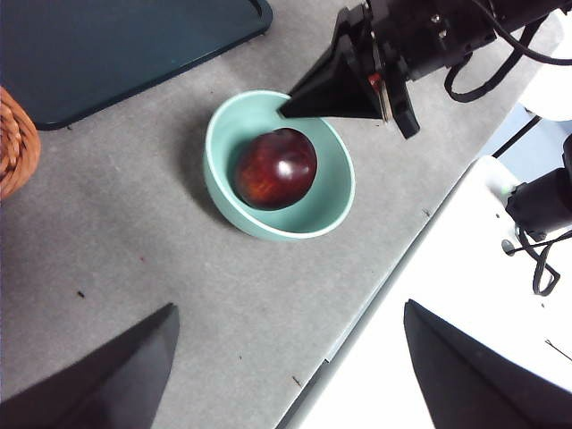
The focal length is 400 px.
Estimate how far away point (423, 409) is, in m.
0.332
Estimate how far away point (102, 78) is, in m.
0.316
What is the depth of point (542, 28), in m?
0.713
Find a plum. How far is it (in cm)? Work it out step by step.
Location: (275, 169)
Endpoints: (249, 204), (304, 135)
Size in pixels = sqrt((304 - 249)**2 + (204 - 135)**2) = 88 px
True size ~ 6.8 cm
Depth = focal length * true size / size in pixels = 400 * 6.8 / 88 = 30.9 cm
